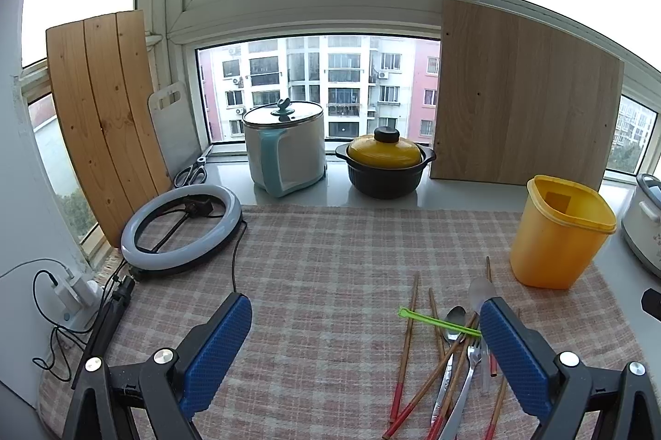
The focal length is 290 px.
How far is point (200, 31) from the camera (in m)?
0.484
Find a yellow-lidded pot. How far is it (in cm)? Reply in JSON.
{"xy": [385, 161], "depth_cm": 51.8}
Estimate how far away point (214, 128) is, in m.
0.710
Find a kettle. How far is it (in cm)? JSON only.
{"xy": [287, 147], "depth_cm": 49.9}
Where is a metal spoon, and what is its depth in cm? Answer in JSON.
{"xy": [454, 317], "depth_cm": 33.4}
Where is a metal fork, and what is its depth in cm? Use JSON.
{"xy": [459, 396], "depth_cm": 25.0}
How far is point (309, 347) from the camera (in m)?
0.309
